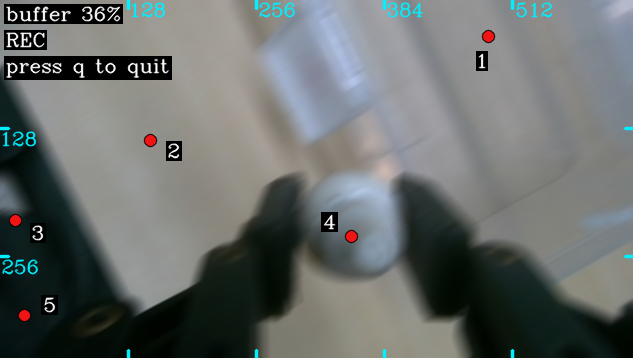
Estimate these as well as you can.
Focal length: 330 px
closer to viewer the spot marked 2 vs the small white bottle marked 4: The small white bottle marked 4.
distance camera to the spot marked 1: 272 mm.
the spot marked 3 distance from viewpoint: 283 mm.
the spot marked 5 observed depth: 292 mm.
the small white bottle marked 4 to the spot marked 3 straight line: 342 mm.
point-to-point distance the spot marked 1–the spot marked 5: 476 mm.
